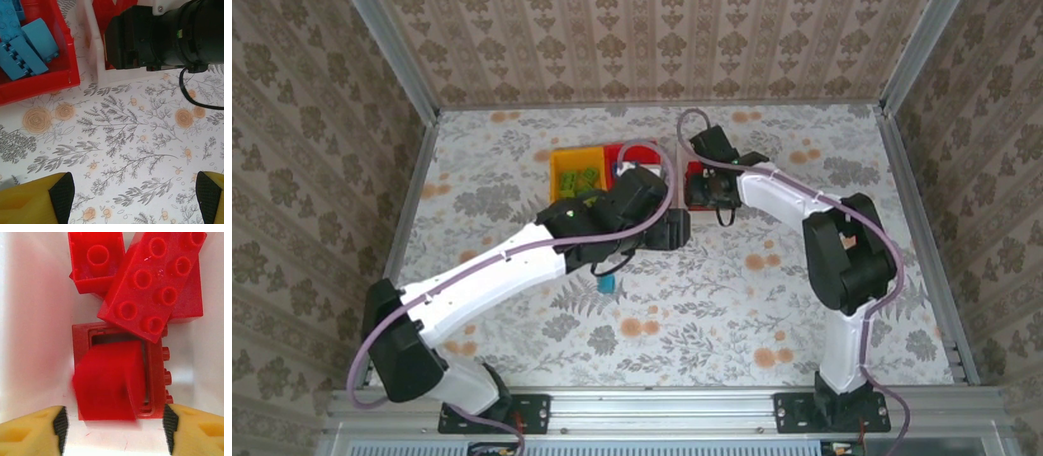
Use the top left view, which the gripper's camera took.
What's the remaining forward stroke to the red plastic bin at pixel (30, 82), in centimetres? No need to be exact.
17 centimetres

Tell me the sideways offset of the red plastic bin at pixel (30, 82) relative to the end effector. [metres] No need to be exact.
left: 0.14 metres

